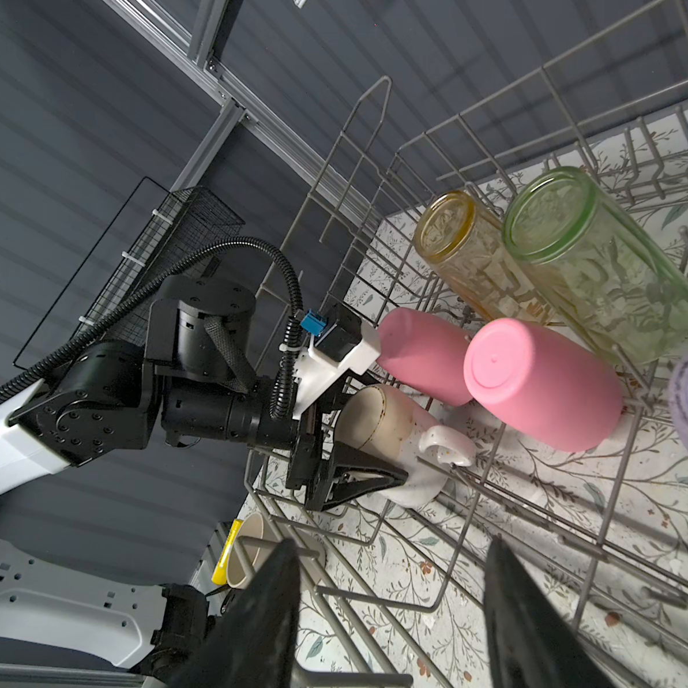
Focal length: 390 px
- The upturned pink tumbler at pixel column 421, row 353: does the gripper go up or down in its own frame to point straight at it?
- Move the gripper down.
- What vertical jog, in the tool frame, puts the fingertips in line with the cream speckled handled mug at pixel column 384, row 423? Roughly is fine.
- Shift 13 cm down.
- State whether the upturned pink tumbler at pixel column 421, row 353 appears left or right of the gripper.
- right
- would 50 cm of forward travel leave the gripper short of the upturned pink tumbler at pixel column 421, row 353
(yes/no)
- No
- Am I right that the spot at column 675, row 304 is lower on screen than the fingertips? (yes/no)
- No.
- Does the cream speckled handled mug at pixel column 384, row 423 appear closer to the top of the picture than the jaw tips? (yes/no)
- Yes.
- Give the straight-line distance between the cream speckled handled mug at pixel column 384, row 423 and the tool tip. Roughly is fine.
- Something like 25 cm.
